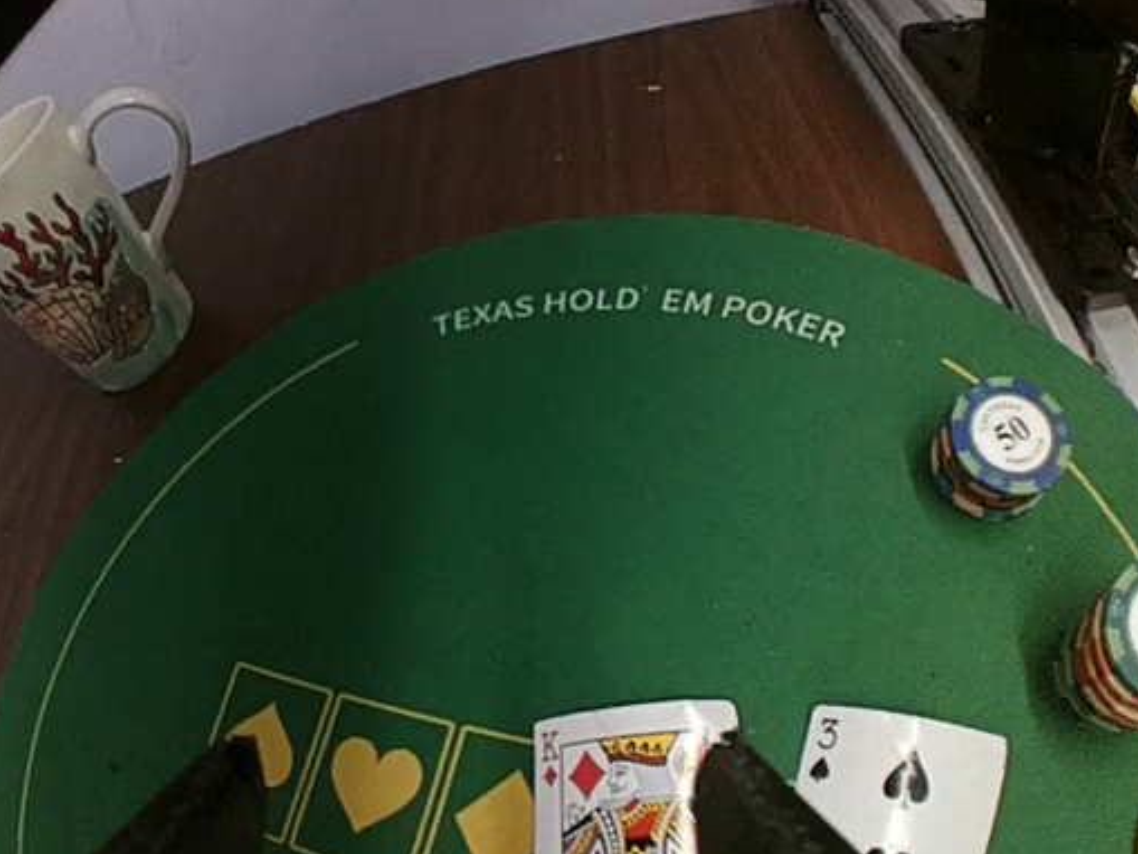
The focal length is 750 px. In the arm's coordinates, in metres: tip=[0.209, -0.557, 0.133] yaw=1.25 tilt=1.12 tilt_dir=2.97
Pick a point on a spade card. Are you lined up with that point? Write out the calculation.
Spade card: pixel (906, 783)
Spot straight below the gripper: (612, 838)
Offset right in the picture ≈ 0.080 m
Offset up in the picture ≈ 0.002 m
Picture right, in the arm's axes = (cos(yaw), sin(yaw)) = (cos(1.25), sin(1.25)) = (0.315, 0.949)
Picture up, in the arm's axes = (-sin(yaw), cos(yaw)) = (-0.949, 0.315)
Move = offset right · picture right + offset up · picture up = 0.080 · (0.315, 0.949) + 0.002 · (-0.949, 0.315) = (0.023, 0.077) m
Goal = tip + move = (0.209, -0.557) + (0.023, 0.077) = (0.232, -0.480) m
Distance to move = √(0.023² + 0.077²) = 0.080 m
Lined up (within 0.02 m)? 0.080 ≥ 0.02, so no
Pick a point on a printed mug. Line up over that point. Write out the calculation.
Printed mug: pixel (21, 217)
Spot straight below the gripper: (612, 838)
Offset right in the picture ≈ -0.205 m
Offset up in the picture ≈ 0.215 m
Picture right, in the arm's axes = (cos(yaw), sin(yaw)) = (cos(1.25), sin(1.25)) = (0.315, 0.949)
Picture up, in the arm's axes = (-sin(yaw), cos(yaw)) = (-0.949, 0.315)
Move = offset right · picture right + offset up · picture up = -0.205 · (0.315, 0.949) + 0.215 · (-0.949, 0.315) = (-0.269, -0.127) m
Goal = tip + move = (0.209, -0.557) + (-0.269, -0.127) = (-0.060, -0.684) m
Distance to move = √((-0.269)² + (-0.127)²) = 0.297 m
Lined up to begin with (within 0.02 m)? 0.297 ≥ 0.02, so no
